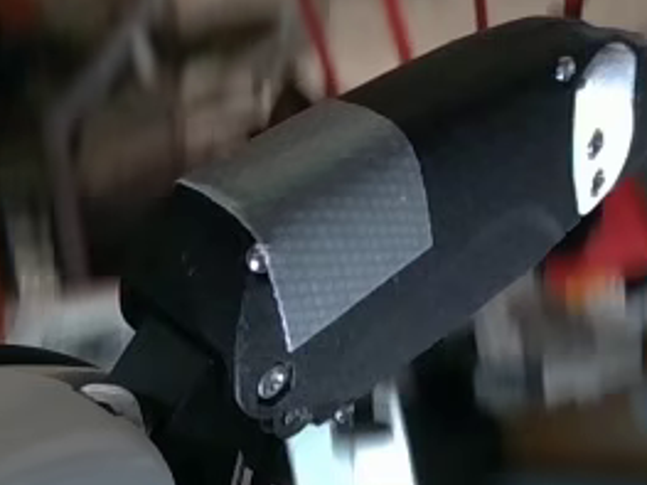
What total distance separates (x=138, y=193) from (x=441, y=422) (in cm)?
293.1

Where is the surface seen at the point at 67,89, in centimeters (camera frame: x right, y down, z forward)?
(-56.5, -34.0, 221.1)

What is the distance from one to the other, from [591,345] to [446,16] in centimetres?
199.8

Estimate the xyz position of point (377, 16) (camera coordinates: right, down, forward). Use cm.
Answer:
(14.1, -58.2, 248.3)

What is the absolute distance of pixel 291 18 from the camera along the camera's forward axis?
239.2 cm

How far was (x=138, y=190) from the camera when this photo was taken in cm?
239.3

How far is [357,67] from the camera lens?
9.371 feet

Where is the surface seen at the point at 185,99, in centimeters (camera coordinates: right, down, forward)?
(-35.1, -36.9, 254.1)

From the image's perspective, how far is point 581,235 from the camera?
1.858 meters

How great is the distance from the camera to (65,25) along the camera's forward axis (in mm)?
2223

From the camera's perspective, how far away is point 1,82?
221.6 cm

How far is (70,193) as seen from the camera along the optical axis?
2078 millimetres

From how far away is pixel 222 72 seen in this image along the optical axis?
8.538ft

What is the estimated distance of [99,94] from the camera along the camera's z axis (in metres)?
2.302

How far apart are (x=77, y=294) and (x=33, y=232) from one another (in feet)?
0.692
